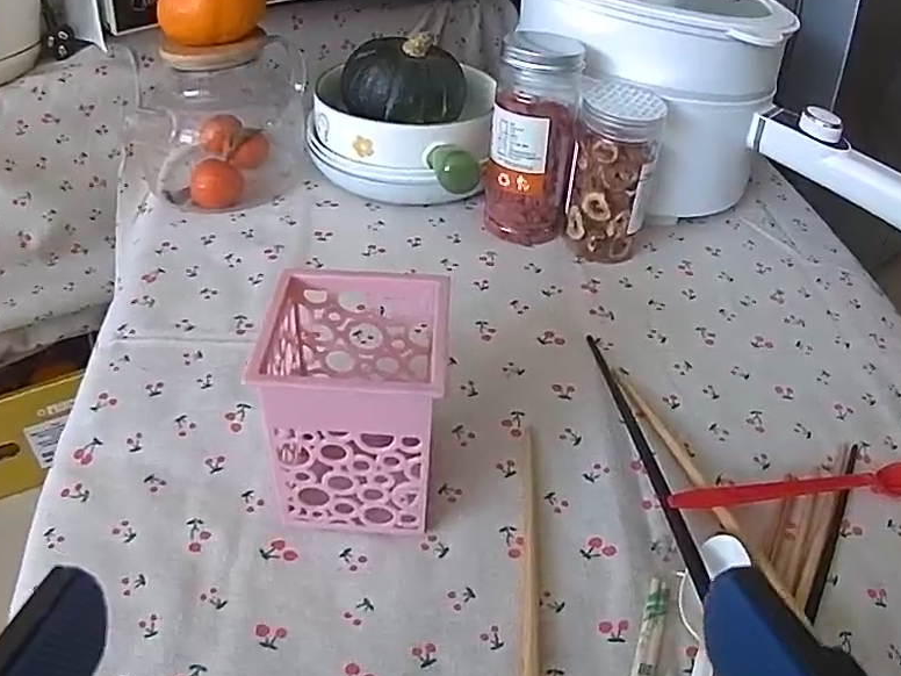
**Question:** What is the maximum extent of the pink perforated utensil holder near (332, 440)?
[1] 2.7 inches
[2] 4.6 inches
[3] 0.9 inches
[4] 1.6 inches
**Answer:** [2]

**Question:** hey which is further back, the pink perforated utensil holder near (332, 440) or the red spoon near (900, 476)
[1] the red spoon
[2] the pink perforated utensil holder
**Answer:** [1]

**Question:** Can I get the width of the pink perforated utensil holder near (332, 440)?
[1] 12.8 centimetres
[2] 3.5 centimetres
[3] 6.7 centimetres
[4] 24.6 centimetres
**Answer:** [3]

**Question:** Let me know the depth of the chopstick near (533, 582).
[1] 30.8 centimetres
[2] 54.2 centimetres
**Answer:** [1]

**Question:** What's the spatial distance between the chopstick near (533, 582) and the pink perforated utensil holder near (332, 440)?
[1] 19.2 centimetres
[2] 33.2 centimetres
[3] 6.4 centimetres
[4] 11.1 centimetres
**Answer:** [4]

